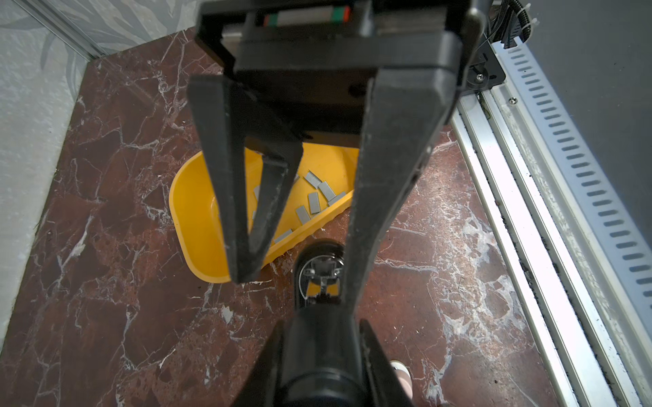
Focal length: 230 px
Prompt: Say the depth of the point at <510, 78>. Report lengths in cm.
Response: 31.9 centimeters

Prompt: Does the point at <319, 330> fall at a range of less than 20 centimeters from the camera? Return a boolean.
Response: true

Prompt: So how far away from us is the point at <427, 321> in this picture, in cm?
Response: 25.0 centimeters

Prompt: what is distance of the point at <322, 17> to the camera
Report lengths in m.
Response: 0.070 meters

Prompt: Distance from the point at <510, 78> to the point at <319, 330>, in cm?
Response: 41.2 centimeters

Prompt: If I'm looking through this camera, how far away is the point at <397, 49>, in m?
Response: 0.062 meters

